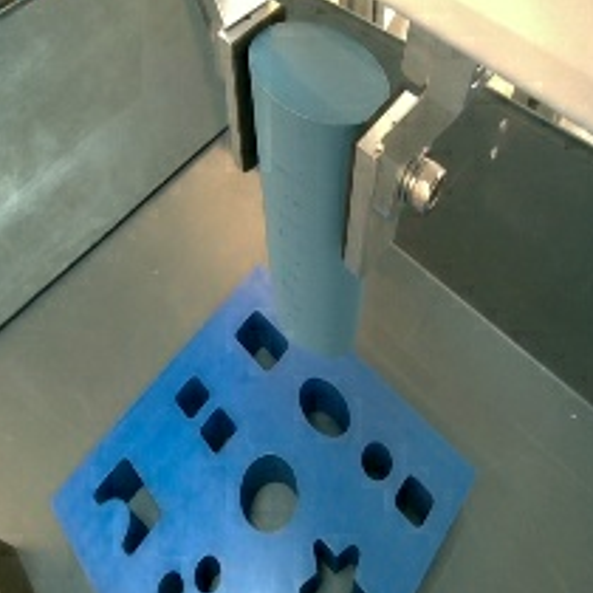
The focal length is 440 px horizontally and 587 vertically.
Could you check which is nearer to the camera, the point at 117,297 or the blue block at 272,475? the blue block at 272,475
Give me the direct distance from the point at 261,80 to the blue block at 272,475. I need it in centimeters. 29.0 cm
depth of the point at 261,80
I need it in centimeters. 11.8 cm
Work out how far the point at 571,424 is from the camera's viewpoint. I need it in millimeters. 386 mm
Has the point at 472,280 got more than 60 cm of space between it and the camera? no
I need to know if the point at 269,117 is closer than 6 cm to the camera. no
